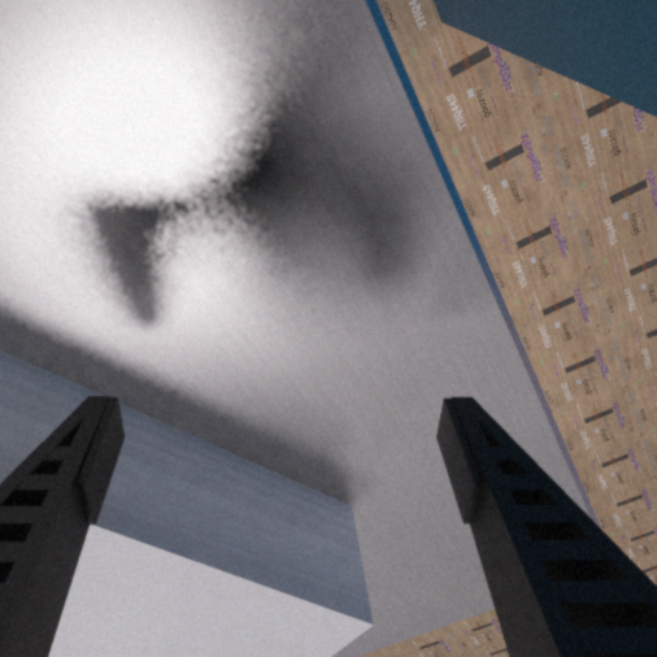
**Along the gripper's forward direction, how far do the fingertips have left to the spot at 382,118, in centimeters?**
2.8 centimeters

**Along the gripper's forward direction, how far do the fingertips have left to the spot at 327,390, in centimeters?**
2.9 centimeters

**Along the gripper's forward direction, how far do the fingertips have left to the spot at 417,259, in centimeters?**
2.9 centimeters

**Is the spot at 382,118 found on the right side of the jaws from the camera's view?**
yes

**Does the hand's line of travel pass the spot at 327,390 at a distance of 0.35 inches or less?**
no

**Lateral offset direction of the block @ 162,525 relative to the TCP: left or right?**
left

